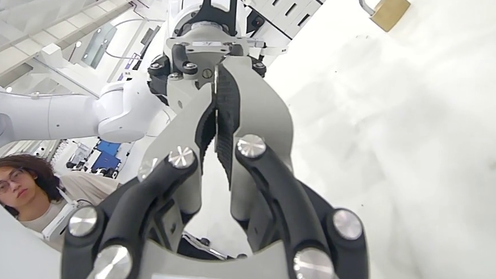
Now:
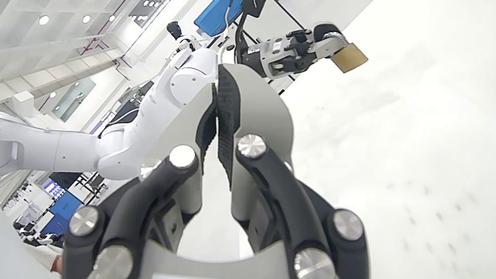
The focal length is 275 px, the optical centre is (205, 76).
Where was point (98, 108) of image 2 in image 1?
[124, 51]
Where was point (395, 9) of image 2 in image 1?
out of view
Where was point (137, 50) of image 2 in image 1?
out of view
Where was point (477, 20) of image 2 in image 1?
out of view
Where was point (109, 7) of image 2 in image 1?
out of view
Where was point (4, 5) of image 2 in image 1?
out of view
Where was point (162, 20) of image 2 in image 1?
out of view
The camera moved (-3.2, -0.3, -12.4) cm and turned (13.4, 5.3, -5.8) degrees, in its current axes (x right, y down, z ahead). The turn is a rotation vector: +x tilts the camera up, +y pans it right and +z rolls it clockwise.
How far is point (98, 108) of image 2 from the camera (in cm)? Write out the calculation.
In image 1: (124, 51)
Lens distortion: small
With the camera's turn undone = (124, 51) rotated by (-13.4, -5.3, 5.8) degrees = (95, 106)
Parallax in x = 95 − 98 = -3 px, too small to triangulate
Depth ≈ 579.2 cm
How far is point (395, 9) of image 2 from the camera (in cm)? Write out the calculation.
In image 1: out of view, so can't triangulate
Depth ≈ 55.2 cm
